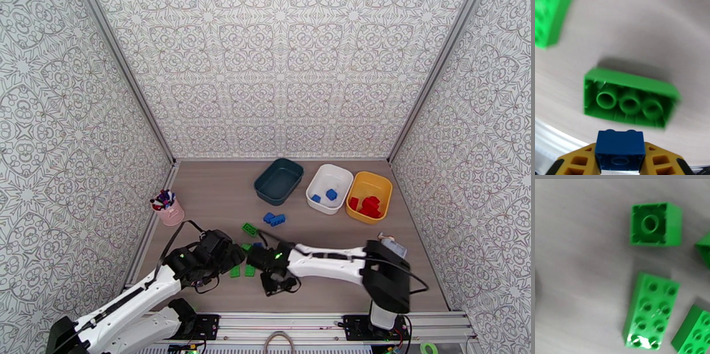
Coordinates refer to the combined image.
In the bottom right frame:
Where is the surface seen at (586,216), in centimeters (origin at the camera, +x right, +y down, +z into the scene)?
(-3.0, -4.1, 14.7)

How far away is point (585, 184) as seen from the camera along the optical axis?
5.62 inches

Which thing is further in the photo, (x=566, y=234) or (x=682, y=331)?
(x=682, y=331)

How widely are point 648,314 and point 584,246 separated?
75mm

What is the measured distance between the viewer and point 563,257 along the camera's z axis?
5.80 inches

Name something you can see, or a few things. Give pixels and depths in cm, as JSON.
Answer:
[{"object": "smaller green brick", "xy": [697, 331], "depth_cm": 15.4}, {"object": "large green brick", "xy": [651, 311], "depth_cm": 14.2}, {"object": "upturned green square", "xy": [655, 224], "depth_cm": 14.1}]

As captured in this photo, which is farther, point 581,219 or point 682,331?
point 682,331

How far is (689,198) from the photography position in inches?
6.25

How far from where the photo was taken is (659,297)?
0.145 meters

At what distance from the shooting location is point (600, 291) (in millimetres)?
156

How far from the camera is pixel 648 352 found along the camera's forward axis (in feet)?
0.559

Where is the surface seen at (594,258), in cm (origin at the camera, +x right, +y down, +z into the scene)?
(-2.3, -0.6, 15.2)

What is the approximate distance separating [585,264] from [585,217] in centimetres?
3.8

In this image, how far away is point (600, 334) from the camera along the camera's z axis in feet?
0.525

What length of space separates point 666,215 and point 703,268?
0.245ft

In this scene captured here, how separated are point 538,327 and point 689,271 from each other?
0.489 feet

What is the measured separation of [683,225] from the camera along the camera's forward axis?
16.1 centimetres

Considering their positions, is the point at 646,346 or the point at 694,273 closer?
the point at 646,346
